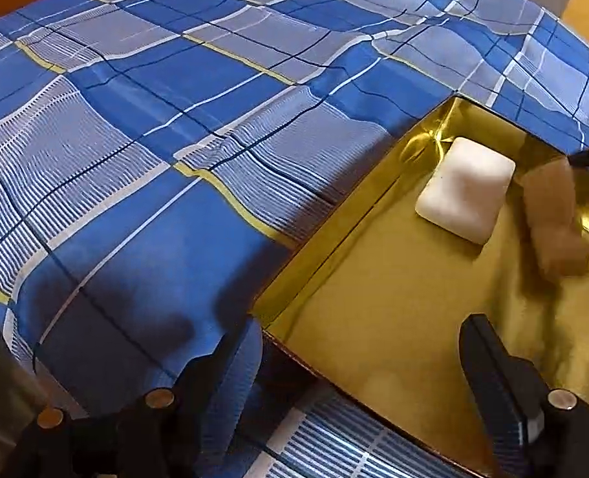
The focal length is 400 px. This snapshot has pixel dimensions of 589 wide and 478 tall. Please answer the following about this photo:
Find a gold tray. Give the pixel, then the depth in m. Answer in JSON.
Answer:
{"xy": [395, 305], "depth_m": 0.220}

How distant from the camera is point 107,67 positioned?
0.340 metres

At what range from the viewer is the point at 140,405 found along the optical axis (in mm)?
79

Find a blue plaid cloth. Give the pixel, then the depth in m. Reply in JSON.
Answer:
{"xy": [143, 124], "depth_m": 0.293}

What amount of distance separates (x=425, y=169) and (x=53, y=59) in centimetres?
39.4

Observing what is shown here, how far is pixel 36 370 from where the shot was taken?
183 millimetres

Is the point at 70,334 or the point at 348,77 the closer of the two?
the point at 70,334

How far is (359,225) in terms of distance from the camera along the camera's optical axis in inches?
9.95

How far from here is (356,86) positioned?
36.9cm

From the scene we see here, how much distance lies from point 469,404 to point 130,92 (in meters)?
0.350

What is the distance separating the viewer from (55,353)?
184mm

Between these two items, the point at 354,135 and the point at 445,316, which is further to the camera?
the point at 354,135

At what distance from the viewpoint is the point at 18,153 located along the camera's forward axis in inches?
9.99

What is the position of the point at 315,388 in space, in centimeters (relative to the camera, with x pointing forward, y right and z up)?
(18.7, 0.8, -7.4)

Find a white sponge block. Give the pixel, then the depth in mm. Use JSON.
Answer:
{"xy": [466, 197], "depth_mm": 261}

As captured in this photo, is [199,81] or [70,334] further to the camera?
[199,81]

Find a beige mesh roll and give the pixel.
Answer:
(553, 215)

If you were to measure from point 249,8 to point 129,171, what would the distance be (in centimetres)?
34.4

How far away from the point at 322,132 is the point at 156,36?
0.245m

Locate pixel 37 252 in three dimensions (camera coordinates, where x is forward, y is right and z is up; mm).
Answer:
(210, -160, -11)

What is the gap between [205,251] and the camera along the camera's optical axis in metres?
0.227
